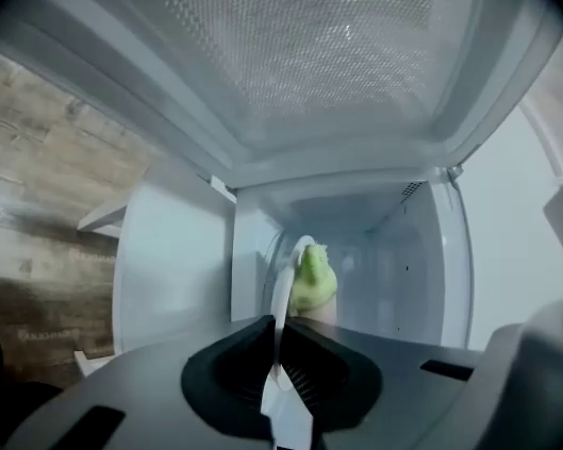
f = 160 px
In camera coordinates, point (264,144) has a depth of 11.9 cm.
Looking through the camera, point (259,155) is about 13.1 cm away.
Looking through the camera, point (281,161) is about 13.7 cm away.
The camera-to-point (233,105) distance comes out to 8.5 cm.
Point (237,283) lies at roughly 16.2 cm from the camera.
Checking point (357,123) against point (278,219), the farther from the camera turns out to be point (278,219).
